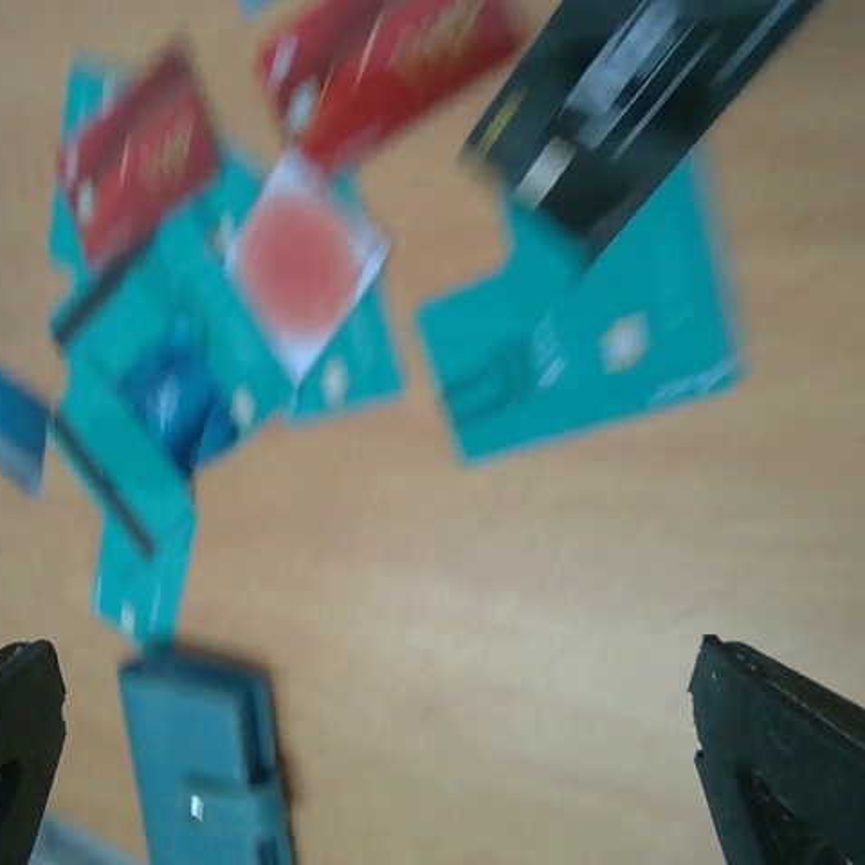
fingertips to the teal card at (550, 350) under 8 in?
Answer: yes
